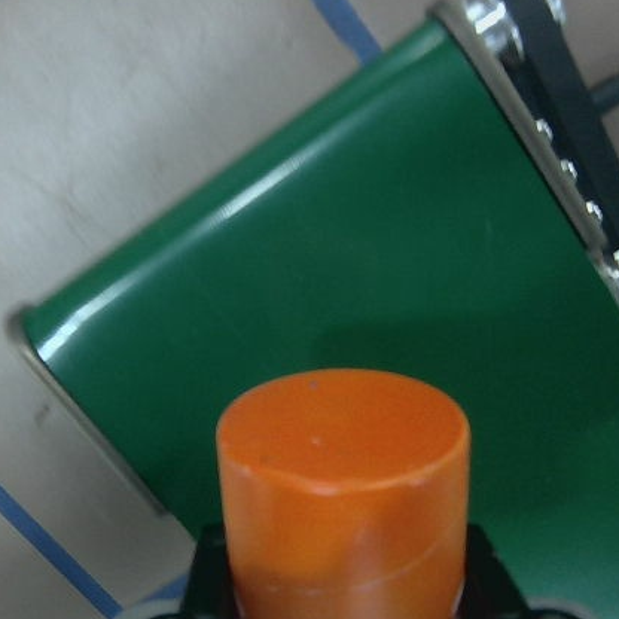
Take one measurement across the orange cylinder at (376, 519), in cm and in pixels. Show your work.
Actual size: about 4.5 cm
Edges: (225, 519), (464, 519)
Size in pixels = 464 - 225 = 239 px
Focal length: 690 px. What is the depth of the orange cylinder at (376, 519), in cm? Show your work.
Depth = focal length * actual size / size in pixels = 690 * 4.5 / 239 = 13.0 cm
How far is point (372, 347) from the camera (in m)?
0.20
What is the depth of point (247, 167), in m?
0.19
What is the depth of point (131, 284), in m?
0.20
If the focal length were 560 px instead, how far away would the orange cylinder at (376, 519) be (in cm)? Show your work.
Depth = focal length * actual size / size in pixels = 560 * 4.5 / 239 = 10.5 cm
